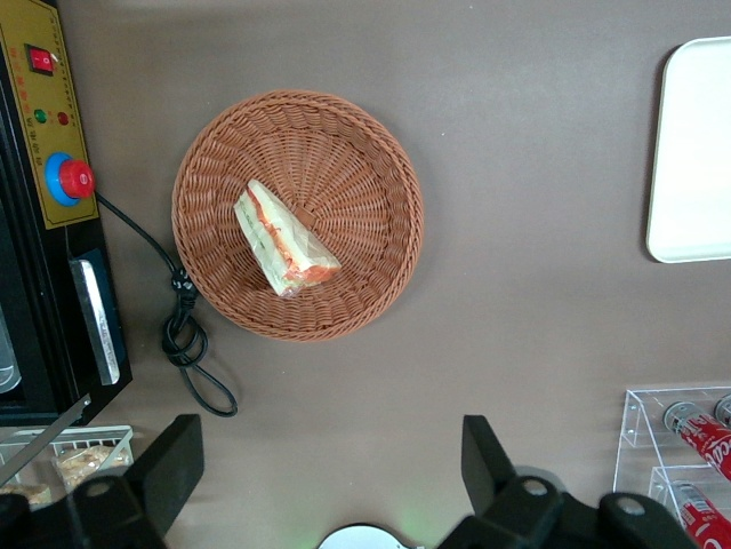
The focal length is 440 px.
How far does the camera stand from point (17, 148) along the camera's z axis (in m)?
0.423

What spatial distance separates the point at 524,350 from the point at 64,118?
0.639 m

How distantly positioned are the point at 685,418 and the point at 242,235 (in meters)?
0.664

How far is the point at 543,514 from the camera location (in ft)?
0.312

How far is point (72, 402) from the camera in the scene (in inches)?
19.26

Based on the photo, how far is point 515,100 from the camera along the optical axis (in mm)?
531

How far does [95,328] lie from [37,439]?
0.398 ft

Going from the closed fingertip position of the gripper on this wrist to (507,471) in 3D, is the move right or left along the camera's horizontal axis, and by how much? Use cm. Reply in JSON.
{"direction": "right", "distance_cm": 4.8}

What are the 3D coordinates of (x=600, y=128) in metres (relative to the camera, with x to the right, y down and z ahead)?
(0.284, -0.186, 0.540)

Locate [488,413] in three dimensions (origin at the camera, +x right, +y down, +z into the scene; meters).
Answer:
(0.176, 0.195, 0.649)

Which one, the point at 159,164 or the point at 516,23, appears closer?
the point at 516,23

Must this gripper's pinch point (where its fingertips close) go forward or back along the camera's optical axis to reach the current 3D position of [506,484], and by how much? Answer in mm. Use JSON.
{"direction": "back", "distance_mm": 52}

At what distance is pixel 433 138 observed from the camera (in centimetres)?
54.2

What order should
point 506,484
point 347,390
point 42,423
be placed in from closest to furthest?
point 506,484 → point 42,423 → point 347,390

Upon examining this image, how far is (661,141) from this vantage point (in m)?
0.542

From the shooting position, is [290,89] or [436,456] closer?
[290,89]

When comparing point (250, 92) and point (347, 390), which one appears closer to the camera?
point (250, 92)

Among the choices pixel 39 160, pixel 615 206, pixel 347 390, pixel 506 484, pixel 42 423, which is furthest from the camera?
pixel 347 390

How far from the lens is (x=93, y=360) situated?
0.518 metres

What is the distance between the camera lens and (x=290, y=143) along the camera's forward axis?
0.531 metres

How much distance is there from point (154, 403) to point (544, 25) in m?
0.711

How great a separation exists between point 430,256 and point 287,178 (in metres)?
0.207

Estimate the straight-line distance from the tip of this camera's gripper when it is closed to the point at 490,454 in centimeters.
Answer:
6.3

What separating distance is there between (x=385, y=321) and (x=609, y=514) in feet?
1.690

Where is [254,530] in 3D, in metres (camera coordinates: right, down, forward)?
(-0.184, 0.400, 0.707)

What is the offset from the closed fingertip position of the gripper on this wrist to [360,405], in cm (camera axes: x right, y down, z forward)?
(0.0, 12.9, 48.1)

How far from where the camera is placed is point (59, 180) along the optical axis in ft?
1.533
